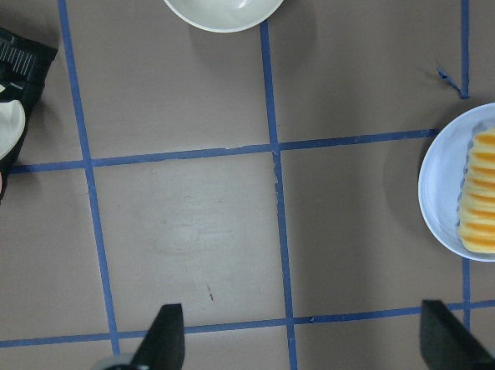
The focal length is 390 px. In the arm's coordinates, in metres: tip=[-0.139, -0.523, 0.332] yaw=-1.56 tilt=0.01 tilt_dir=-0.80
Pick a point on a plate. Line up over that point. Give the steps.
Plate: pixel (444, 162)
Going straight down, the gripper lands at: (279, 188)
Error right in the picture ~ 0.209 m
Error up in the picture ~ 0.030 m
Picture right, in the arm's axes = (cos(yaw), sin(yaw)) = (cos(-1.56), sin(-1.56)) = (0.011, -1.000)
Picture up, in the arm's axes = (-sin(yaw), cos(yaw)) = (1.000, 0.011)
Move = error right * picture right + error up * picture up = 0.209 * (0.011, -1.000) + 0.030 * (1.000, 0.011) = (0.032, -0.209) m
Goal = tip + move = (-0.139, -0.523) + (0.032, -0.209) = (-0.107, -0.732) m
Length of the move = sqrt(0.032**2 + (-0.209)**2) = 0.211 m
Lined up before moving (within 0.02 m)? 0.211 >= 0.02, so no
